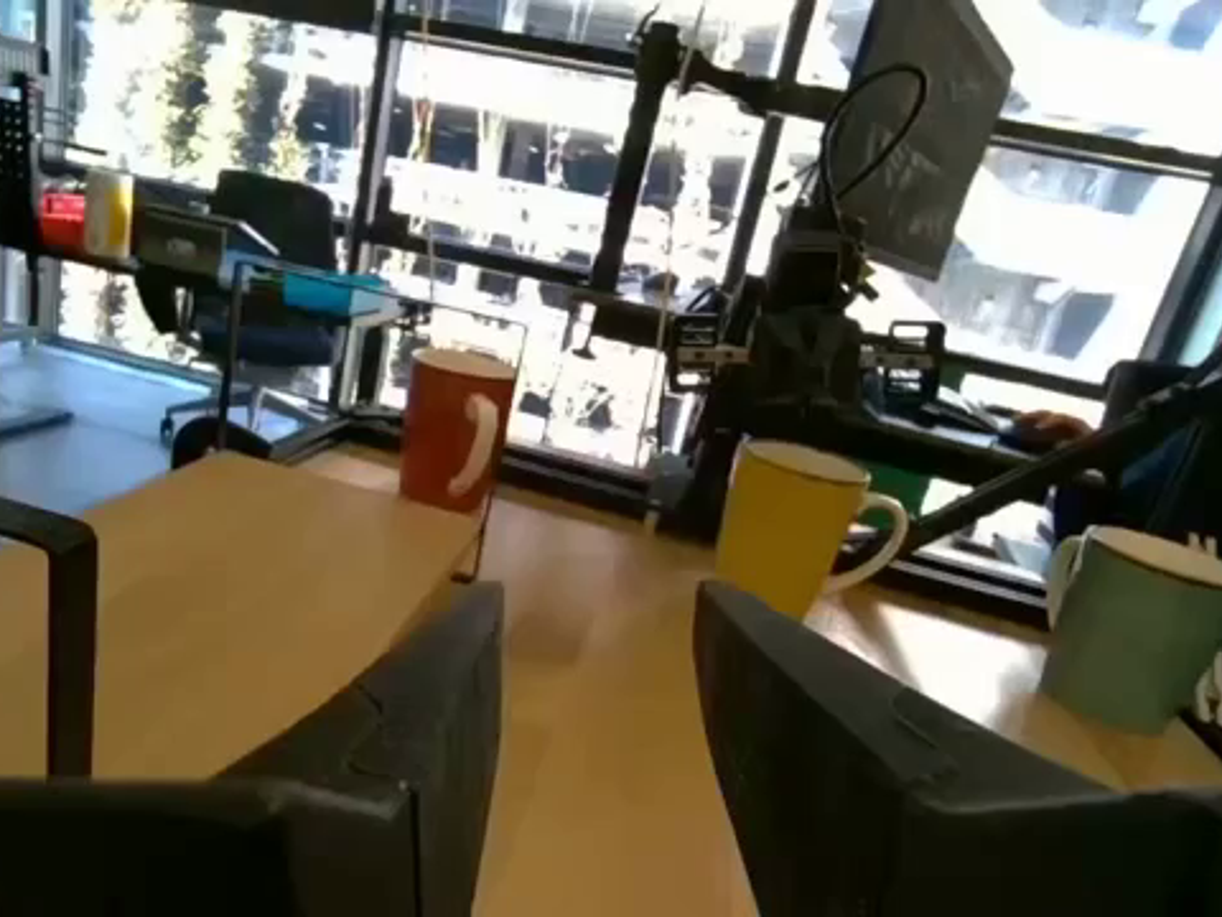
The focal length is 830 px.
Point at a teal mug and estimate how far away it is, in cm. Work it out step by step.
Location: (1149, 597)
Edges: (1083, 714), (1168, 543)
Apparent span = √((1168 − 1083)² + (714 − 543)²) = 191 px
Actual span ≈ 13.1 cm
Distance from the camera = focal length × actual span ÷ apparent span = 830 × 13.1 ÷ 191 = 56.9 cm
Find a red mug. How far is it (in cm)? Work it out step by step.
Location: (456, 411)
Edges: (406, 422), (503, 439)
Apparent span = √((503 − 406)² + (439 − 422)²) = 98 px
Actual span ≈ 8.4 cm
Distance from the camera = focal length × actual span ÷ apparent span = 830 × 8.4 ÷ 98 = 71.1 cm
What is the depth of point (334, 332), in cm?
261.9
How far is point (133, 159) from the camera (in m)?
3.334
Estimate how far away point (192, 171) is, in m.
3.320
